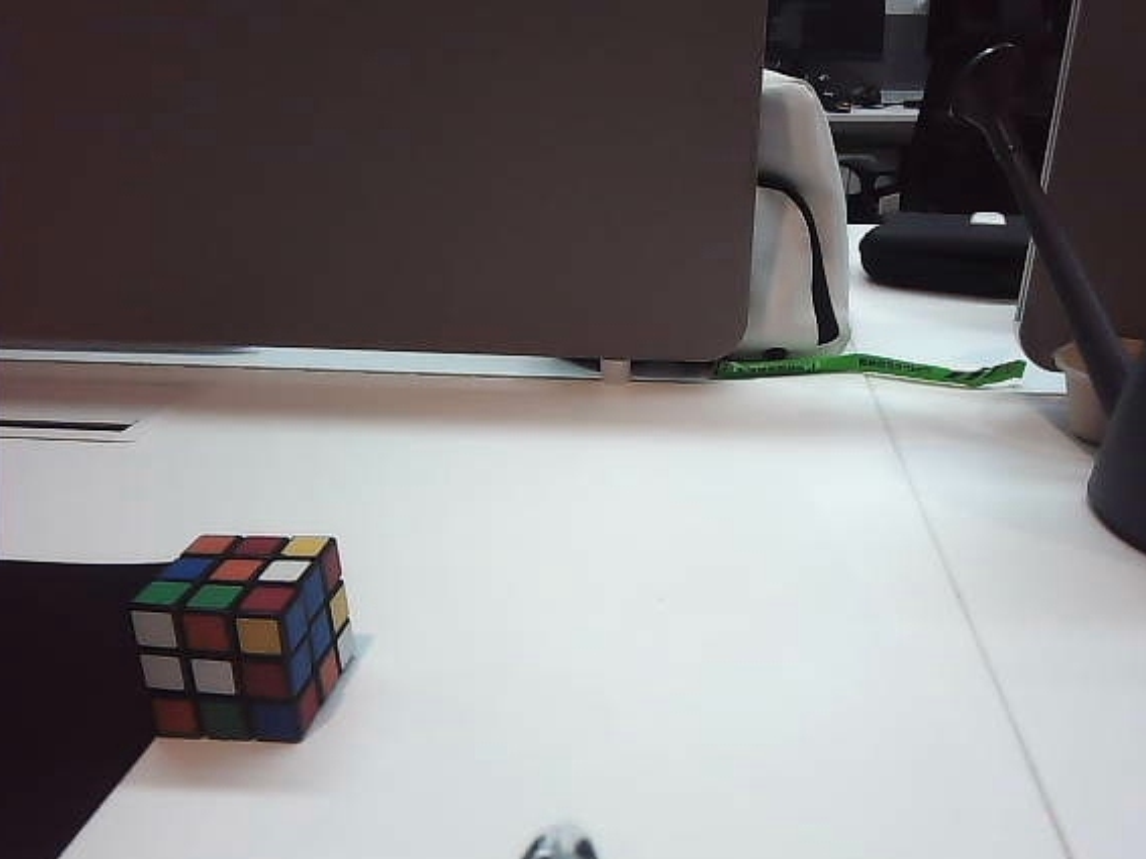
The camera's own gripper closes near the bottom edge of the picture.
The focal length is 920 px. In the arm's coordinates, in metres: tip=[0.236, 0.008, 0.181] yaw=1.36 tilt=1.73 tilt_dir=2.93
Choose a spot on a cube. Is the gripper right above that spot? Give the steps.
Cube: pixel (243, 637)
Going straight down, the gripper lands: below the picture
Offset right in the picture ~ -0.141 m
Offset up in the picture ~ 0.210 m
Picture right, in the arm's axes = (cos(yaw), sin(yaw)) = (cos(1.36), sin(1.36)) = (0.209, 0.978)
Picture up, in the arm's axes = (-sin(yaw), cos(yaw)) = (-0.978, 0.209)
Move = offset right * picture right + offset up * picture up = -0.141 * (0.209, 0.978) + 0.210 * (-0.978, 0.209) = (-0.235, -0.094) m
Goal = tip + move = (0.236, 0.008) + (-0.235, -0.094) = (0.001, -0.086) m
Length of the move = sqrt((-0.235)**2 + (-0.094)**2) = 0.253 m
Lined up (within 0.02 m)? 0.253 >= 0.02, so no
